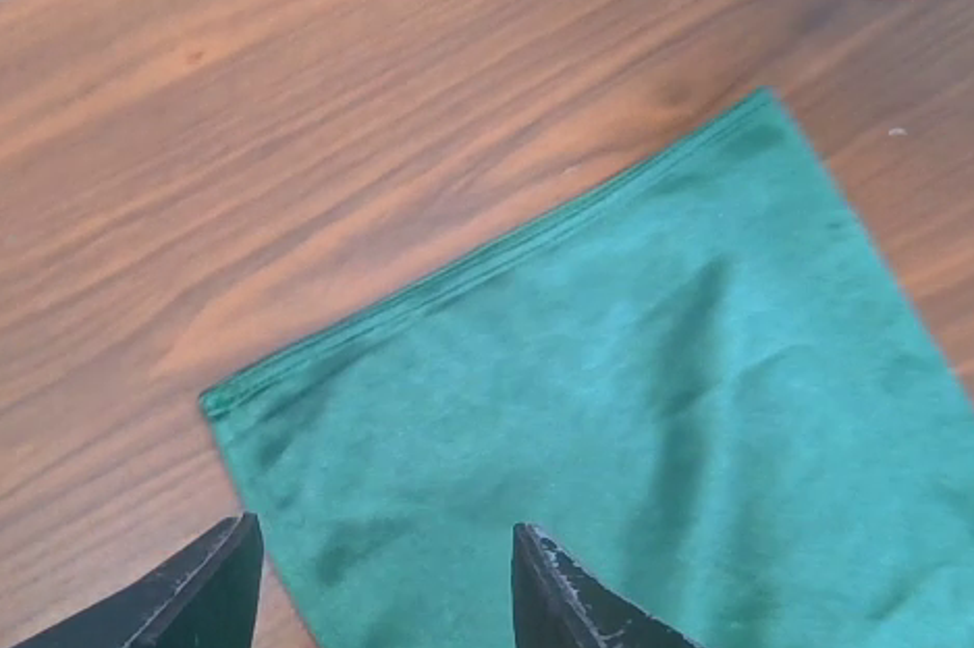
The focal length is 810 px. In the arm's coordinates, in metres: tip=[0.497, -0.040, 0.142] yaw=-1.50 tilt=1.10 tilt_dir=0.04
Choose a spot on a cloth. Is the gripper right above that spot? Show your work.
Cloth: pixel (686, 374)
Spot straight below the gripper: (375, 576)
Gap right in the image ≈ 0.114 m
Gap up in the image ≈ 0.074 m
Image right, in the arm's axes = (cos(yaw), sin(yaw)) = (cos(-1.50), sin(-1.50)) = (0.071, -0.997)
Image up, in the arm's axes = (-sin(yaw), cos(yaw)) = (0.997, 0.071)
Move = gap right * image right + gap up * image up = 0.114 * (0.071, -0.997) + 0.074 * (0.997, 0.071) = (0.082, -0.108) m
Goal = tip + move = (0.497, -0.040) + (0.082, -0.108) = (0.579, -0.148) m
Length of the move = sqrt(0.082^2 + (-0.108)^2) = 0.136 m
Lined up (within 0.02 m)? 0.136 >= 0.02, so no
